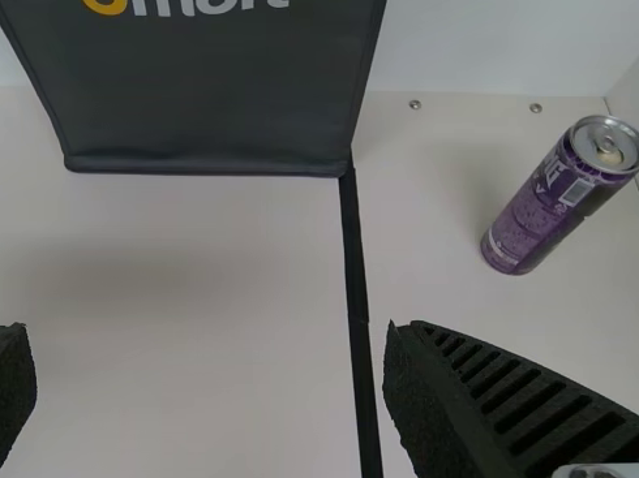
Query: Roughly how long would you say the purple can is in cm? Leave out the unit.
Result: 15.9
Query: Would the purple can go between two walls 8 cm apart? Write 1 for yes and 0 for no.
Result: 1
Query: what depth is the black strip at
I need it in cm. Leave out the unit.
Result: 46.7
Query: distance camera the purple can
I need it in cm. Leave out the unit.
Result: 39.2
